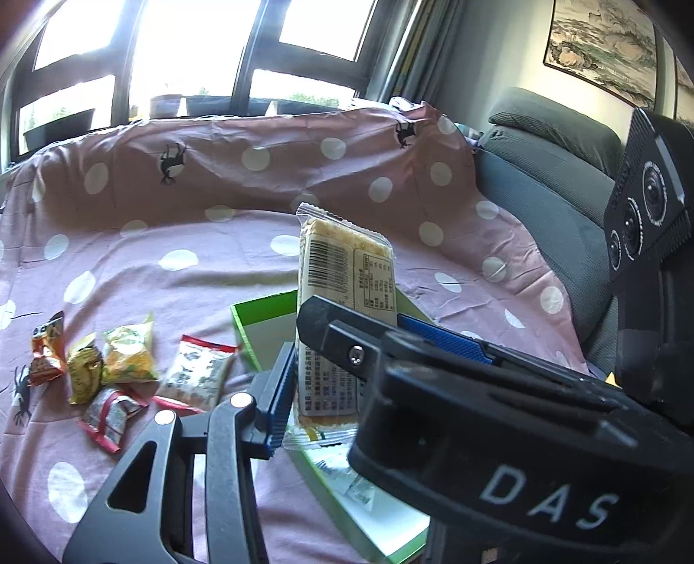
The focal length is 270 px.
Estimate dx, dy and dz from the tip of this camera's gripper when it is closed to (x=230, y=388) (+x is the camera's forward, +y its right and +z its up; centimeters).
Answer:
(11.4, -12.3, -7.5)

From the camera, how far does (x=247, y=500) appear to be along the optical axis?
0.137 feet

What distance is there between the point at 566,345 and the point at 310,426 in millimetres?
695

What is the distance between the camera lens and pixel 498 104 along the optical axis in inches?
29.41

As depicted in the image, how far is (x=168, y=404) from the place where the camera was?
201 mm

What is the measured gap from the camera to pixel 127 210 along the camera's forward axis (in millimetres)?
408

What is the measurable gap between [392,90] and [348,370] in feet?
4.60

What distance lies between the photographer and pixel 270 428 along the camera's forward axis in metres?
0.07

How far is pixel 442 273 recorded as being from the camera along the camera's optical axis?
577mm

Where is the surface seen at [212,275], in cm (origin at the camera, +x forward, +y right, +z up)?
(36.2, -20.3, 1.2)

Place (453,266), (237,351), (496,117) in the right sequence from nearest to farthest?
(237,351) < (453,266) < (496,117)

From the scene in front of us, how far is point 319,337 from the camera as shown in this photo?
8.8 centimetres

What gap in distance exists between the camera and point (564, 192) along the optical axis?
0.59 meters

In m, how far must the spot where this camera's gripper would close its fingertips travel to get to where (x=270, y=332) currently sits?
0.19

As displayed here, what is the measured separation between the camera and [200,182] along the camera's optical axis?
1.574 feet

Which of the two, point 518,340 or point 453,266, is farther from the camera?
point 453,266

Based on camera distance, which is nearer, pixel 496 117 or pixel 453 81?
pixel 496 117

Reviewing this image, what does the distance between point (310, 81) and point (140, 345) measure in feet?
4.62

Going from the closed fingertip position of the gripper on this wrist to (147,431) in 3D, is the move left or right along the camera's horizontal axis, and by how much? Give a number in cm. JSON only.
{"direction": "left", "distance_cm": 6.0}

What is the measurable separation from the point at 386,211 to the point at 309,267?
1.908ft

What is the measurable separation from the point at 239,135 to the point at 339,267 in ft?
1.92

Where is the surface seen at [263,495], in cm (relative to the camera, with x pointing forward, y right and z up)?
(16.5, -7.2, -18.1)

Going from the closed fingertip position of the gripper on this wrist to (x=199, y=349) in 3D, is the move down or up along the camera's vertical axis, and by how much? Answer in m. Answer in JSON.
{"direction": "down", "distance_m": 0.039}

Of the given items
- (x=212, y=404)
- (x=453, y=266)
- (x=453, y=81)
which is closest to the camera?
(x=212, y=404)

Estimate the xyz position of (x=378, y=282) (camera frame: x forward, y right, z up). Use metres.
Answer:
(0.137, 0.015, 0.001)

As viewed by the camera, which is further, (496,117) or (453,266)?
(496,117)

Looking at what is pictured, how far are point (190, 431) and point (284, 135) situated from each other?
2.185 ft
